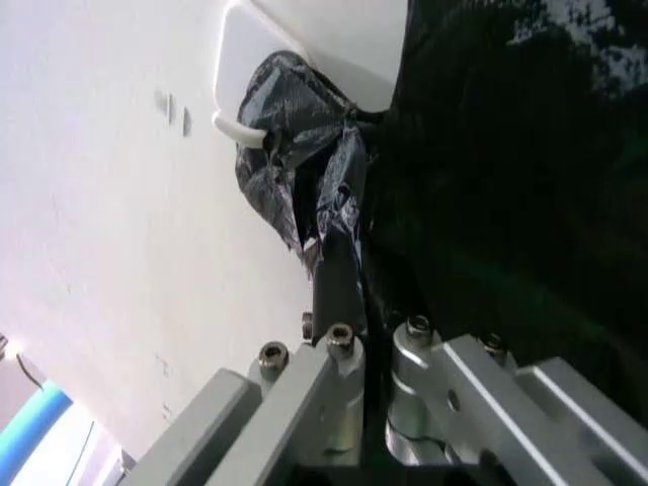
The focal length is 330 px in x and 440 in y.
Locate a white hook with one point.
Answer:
(239, 128)

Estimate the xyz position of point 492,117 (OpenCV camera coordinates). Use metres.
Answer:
(0.061, -0.033, 0.116)

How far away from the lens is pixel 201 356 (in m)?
0.345

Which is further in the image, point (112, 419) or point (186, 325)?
point (112, 419)

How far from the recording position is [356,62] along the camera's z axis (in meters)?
0.146

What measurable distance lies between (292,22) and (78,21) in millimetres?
156

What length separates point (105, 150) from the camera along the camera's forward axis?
25.9 centimetres

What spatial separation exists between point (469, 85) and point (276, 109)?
0.240ft

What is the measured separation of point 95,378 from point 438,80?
660mm

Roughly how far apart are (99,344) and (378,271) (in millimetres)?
511

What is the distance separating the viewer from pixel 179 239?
10.53 inches

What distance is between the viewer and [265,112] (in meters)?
0.138

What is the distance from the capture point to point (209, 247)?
0.835 feet

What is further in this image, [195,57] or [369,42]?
[195,57]

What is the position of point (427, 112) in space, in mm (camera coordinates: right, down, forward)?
(41, -37, 124)

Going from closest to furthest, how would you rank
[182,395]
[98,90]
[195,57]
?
[195,57]
[98,90]
[182,395]

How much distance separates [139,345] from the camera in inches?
16.25

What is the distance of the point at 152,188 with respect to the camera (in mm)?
253
